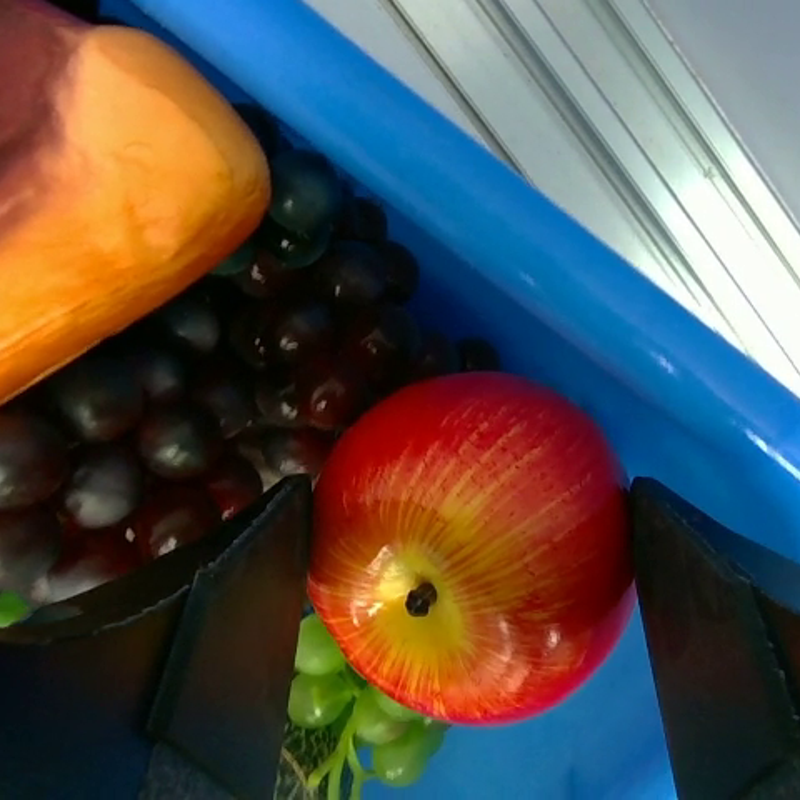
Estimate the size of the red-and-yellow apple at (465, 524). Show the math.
Real size ≈ 7.0 cm
Edge pixels: (454, 376), (482, 724)
Size in pixels = √((482 - 454)² + (724 - 376)²) = 349 px
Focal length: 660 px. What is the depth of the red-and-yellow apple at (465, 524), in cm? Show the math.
Depth = focal length · real size / size in pixels = 660 · 7.0 / 349 = 13.2 cm
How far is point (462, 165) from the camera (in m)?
0.111
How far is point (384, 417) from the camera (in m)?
0.138
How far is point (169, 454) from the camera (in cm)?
15.6
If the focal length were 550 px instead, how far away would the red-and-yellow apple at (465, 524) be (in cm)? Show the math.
Depth = focal length · real size / size in pixels = 550 · 7.0 / 349 = 11.0 cm
